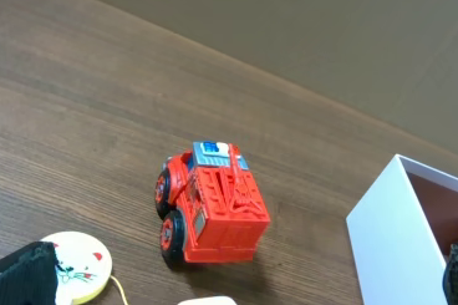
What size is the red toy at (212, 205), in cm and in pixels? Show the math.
Physical size ≈ 8.3 cm
Edge pixels: (211, 142), (213, 261)
Size in pixels = √((213 − 211)² + (261 − 142)²) = 119 px
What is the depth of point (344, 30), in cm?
59.0
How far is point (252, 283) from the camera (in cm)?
30.4
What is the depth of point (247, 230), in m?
0.263
